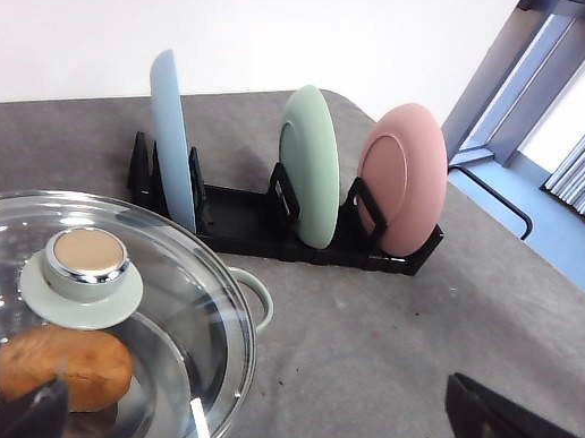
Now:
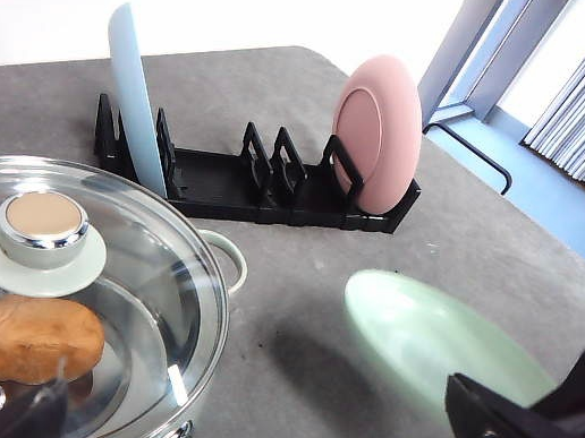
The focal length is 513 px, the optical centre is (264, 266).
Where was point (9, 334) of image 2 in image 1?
[44, 362]
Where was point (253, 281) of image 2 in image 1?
[276, 318]
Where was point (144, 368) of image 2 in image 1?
[169, 403]
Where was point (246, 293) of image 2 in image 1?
[268, 329]
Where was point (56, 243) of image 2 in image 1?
[98, 279]
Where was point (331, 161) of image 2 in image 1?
[355, 202]
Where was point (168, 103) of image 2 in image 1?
[198, 141]
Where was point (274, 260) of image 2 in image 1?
[297, 298]
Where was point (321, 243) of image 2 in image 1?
[343, 283]
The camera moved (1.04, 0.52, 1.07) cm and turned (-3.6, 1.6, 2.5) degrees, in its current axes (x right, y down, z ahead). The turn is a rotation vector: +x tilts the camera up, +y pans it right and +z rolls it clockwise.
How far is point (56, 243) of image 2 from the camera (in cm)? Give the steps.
In image 1: (98, 279)
Lens distortion: small
Without the rotation = (98, 279) rotated by (3.6, -1.6, -2.5) degrees = (82, 254)
Disparity in x = 82 − 56 = 26 px
Pixels from centre = 82 − 264 = -182 px
Depth = (focal length × move right − pixels from centre × move ahead) ÷ disparity = (513 × 1.04 − (-182) × 1.07) ÷ 26 = (533.52 − (-194.74)) ÷ 26 = 728.26 ÷ 26 = 28.0 cm
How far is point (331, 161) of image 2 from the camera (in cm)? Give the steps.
In image 1: (355, 202)
Lens distortion: small
Without the rotation = (355, 202) rotated by (3.6, -1.6, -2.5) degrees = (338, 166)
Disparity in x = 338 − 331 = 7 px, too small to triangulate
Estimated depth ≈ 74.8 cm
